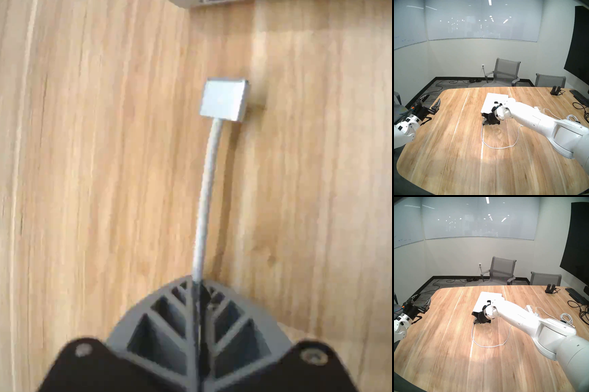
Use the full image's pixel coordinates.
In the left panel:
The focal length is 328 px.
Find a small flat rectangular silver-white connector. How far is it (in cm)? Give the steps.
Position in the image: (223, 99)
Opposite edges: (221, 120), (227, 79)
Size in the image = √((227 − 221)² + (120 − 79)²) = 41 px
Real size ≈ 1.3 cm
Distance = focal length × real size ÷ size in the image = 328 × 1.3 ÷ 41 = 10.4 cm
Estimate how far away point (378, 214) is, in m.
0.087
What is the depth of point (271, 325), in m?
0.086
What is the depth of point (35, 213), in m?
0.215
